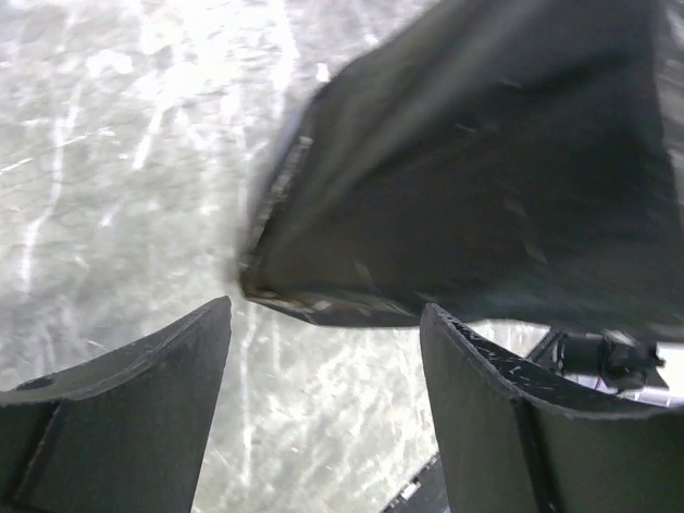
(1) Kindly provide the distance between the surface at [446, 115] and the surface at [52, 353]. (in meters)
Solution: Roughly 0.254 m
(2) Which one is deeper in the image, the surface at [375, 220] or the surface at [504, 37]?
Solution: The surface at [375, 220]
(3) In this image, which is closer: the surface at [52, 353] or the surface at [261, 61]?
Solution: The surface at [52, 353]
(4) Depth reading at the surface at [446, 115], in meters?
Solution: Roughly 0.194 m
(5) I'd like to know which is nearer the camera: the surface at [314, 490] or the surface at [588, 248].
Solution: The surface at [588, 248]
